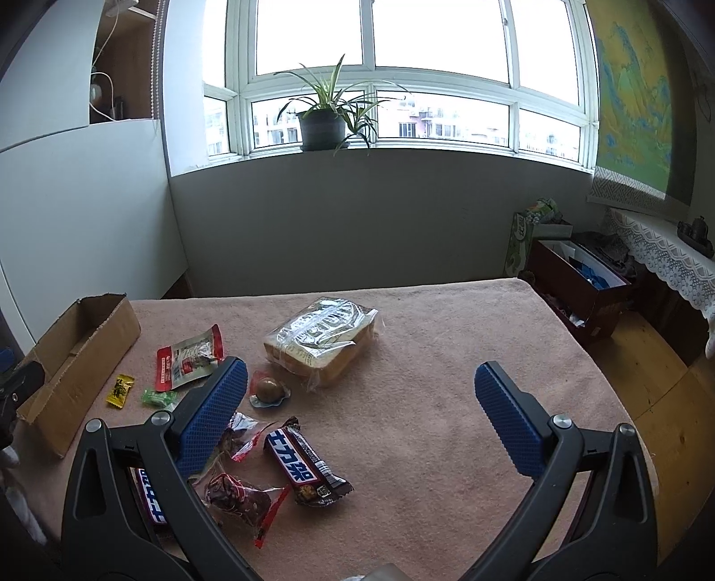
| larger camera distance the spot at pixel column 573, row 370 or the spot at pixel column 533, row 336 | The spot at pixel column 533, row 336. |
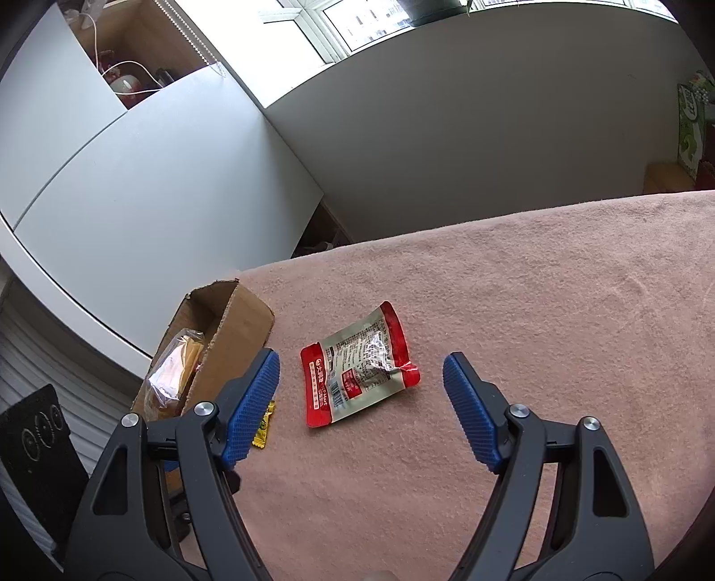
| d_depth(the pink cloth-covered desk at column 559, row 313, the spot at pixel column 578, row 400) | 3.8 cm. |
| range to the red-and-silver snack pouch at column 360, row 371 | 19.1 cm. |
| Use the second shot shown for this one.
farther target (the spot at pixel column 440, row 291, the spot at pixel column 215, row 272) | The spot at pixel column 215, row 272. |
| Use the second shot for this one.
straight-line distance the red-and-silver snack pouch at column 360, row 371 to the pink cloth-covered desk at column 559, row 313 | 14.7 cm. |
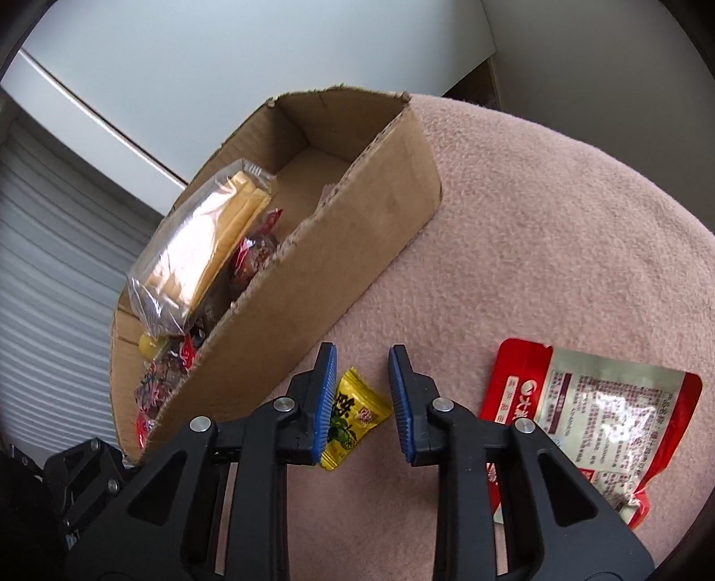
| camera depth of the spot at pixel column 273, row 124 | 20.0 cm. |
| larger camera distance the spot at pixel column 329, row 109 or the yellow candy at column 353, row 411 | The spot at pixel column 329, row 109. |
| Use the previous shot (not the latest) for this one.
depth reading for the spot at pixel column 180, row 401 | 21.8 cm. |
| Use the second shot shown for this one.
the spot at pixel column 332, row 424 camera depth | 19.0 cm. |
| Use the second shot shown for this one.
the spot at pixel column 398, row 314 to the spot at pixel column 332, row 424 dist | 10.4 cm. |
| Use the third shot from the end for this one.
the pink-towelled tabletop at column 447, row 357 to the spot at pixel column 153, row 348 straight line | 37.8 cm. |
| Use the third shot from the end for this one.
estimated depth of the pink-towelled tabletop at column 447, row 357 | 27.9 cm. |
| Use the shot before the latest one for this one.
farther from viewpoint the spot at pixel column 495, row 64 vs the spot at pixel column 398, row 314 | The spot at pixel column 495, row 64. |
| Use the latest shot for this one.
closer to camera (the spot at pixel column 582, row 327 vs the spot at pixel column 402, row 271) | The spot at pixel column 582, row 327. |
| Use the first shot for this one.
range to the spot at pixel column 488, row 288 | 38.8 cm. |
